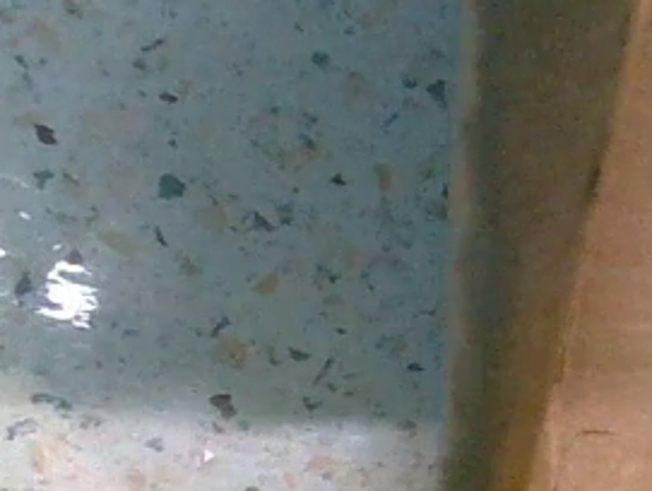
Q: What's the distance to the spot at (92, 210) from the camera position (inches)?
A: 3.9 inches
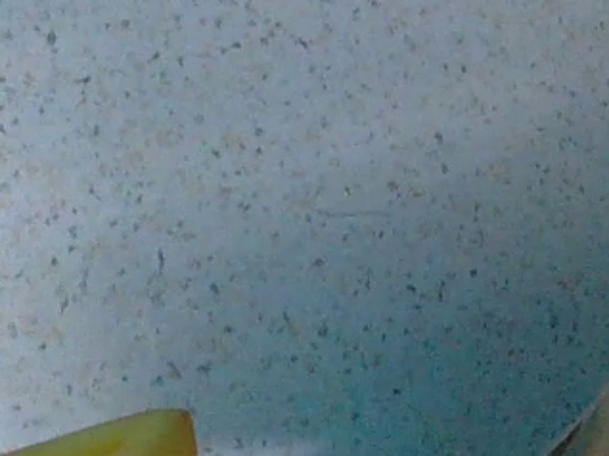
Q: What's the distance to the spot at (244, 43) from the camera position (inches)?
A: 10.3 inches
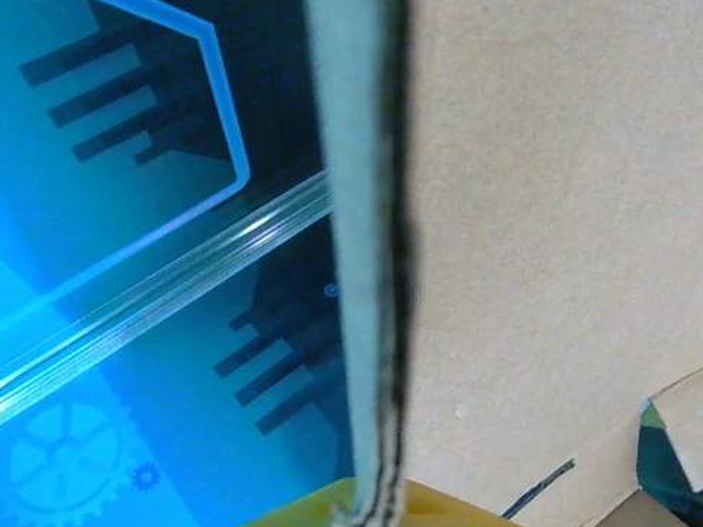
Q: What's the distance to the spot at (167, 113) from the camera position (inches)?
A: 21.4 inches
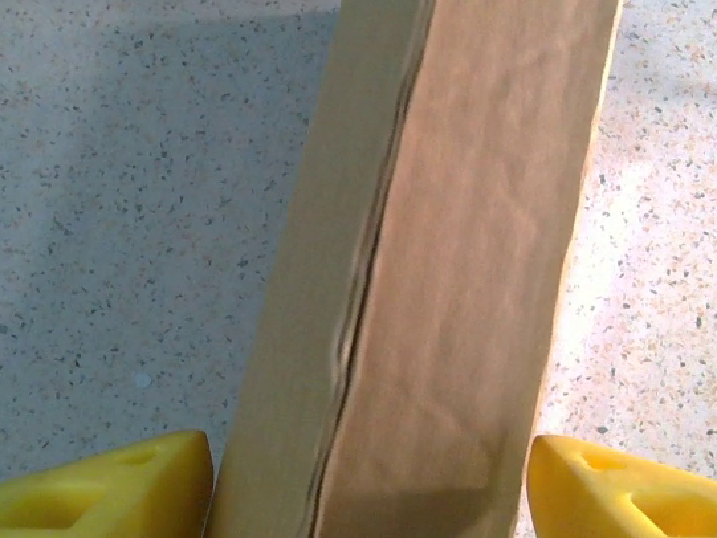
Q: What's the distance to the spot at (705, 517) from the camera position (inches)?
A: 2.6 inches
